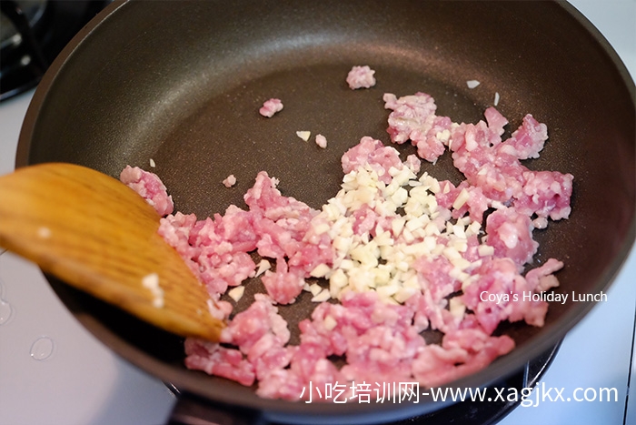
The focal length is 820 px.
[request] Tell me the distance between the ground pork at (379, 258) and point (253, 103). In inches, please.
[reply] The distance is about 4.0 inches.
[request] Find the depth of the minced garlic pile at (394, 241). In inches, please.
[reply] I'd say 12.9 inches.
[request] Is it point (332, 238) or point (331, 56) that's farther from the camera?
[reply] Point (331, 56) lies farther out.
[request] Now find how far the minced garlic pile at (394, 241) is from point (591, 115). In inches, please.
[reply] roughly 3.8 inches
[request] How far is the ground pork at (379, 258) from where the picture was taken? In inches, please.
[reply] It's roughly 12.8 inches from the lens.
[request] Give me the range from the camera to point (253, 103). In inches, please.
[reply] Roughly 14.9 inches.
